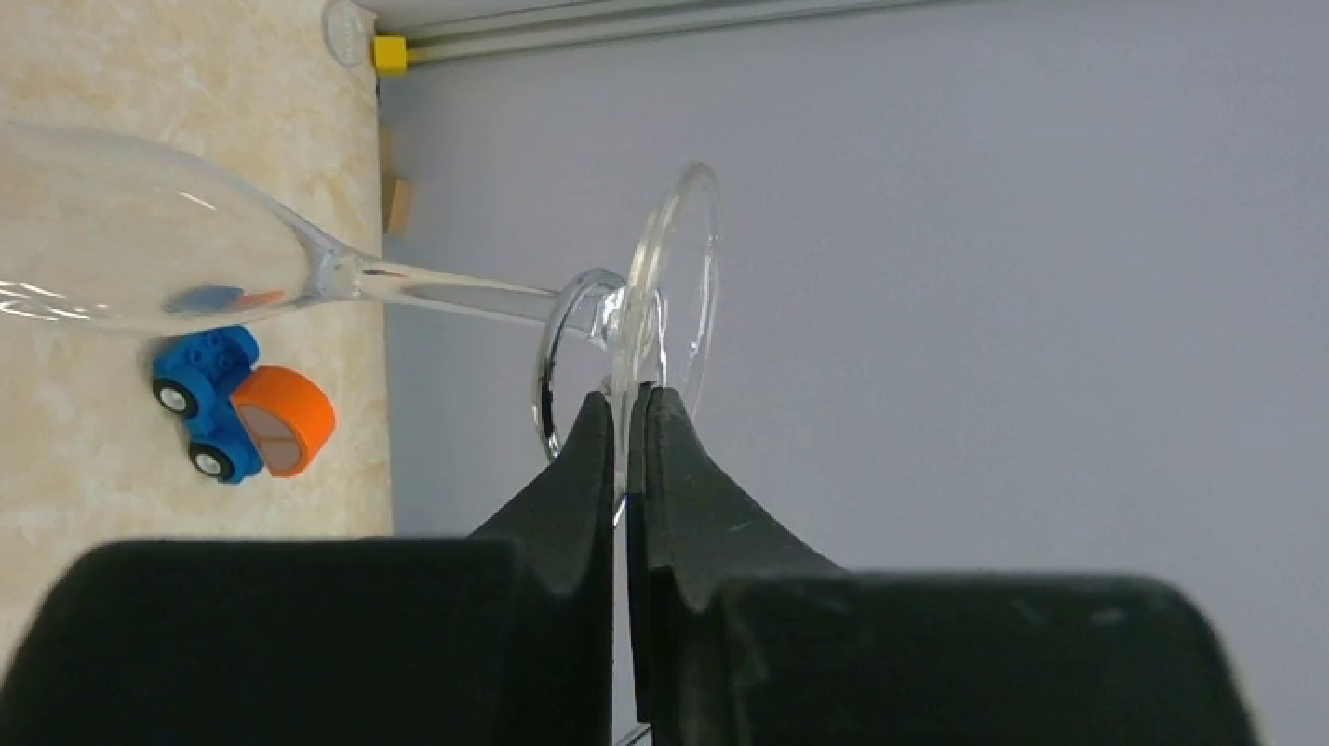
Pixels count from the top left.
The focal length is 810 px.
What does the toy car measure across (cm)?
10.1 cm

